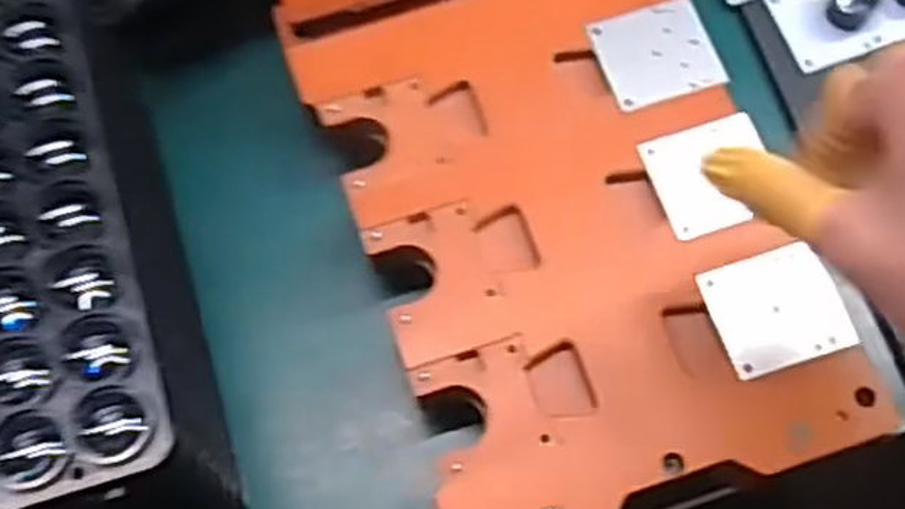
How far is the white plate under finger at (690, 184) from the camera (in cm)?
38.8
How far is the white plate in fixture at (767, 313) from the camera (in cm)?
37.0
